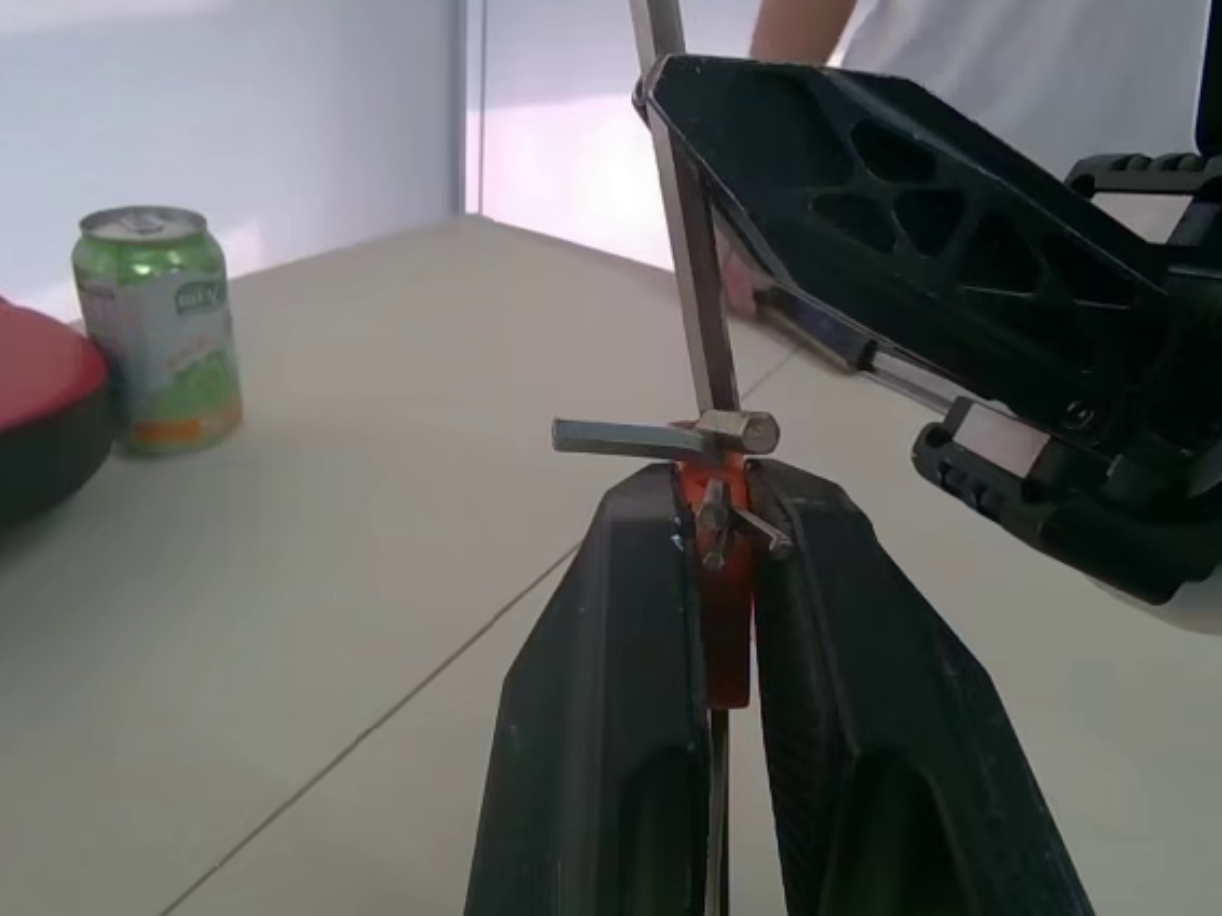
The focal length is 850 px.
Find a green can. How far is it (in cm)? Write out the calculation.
Position in the image: (145, 261)
Edge pixels: (142, 207), (171, 451)
Span in the image = √((171 − 142)² + (451 − 207)²) = 246 px
Real span ≈ 12.5 cm
Distance from the camera = focal length × real span / span in the image = 850 × 12.5 / 246 = 43.2 cm
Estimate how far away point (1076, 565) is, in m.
0.11
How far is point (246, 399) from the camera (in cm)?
50.1
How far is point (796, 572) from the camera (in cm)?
7.3
